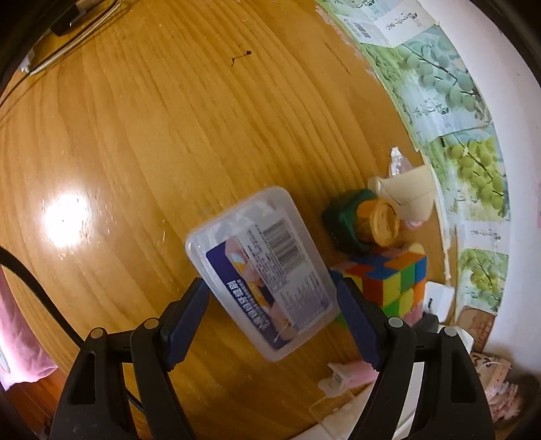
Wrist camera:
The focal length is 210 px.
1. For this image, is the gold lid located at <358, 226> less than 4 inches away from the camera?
No
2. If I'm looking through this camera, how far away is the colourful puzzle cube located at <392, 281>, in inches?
That's 4.1 inches.
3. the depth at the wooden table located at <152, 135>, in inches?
Depth: 4.2 inches.
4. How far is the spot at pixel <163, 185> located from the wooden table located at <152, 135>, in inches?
approx 1.4 inches
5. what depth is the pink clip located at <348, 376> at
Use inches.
Approximately 5.6 inches.
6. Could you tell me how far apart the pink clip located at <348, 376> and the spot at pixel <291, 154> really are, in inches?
approx 7.6 inches
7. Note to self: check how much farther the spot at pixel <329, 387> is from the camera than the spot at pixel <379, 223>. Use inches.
The spot at pixel <329, 387> is farther by 1.3 inches.
